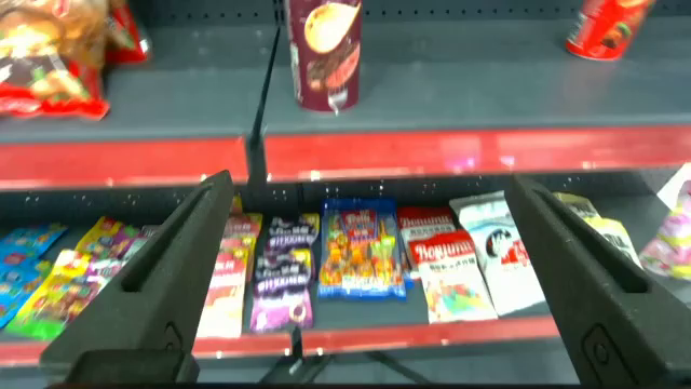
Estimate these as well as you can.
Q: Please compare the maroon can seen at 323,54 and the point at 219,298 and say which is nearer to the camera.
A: the maroon can seen at 323,54
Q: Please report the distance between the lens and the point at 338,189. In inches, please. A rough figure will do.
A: 30 in
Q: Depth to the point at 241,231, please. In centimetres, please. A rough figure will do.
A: 71 cm
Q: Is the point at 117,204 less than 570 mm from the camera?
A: no
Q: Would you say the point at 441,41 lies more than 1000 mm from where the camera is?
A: no
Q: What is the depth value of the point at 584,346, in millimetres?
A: 88 mm
